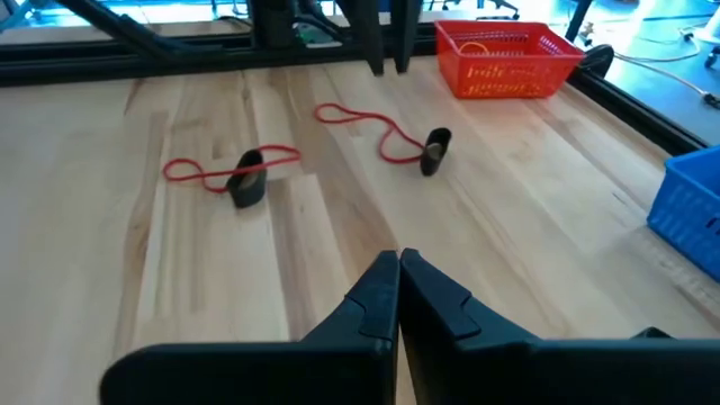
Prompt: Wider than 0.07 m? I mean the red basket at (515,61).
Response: Yes.

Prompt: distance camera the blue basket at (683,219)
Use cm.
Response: 26.9 cm.

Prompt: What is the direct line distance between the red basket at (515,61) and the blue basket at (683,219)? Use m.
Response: 0.228 m.

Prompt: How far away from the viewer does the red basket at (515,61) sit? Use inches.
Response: 15.9 in.

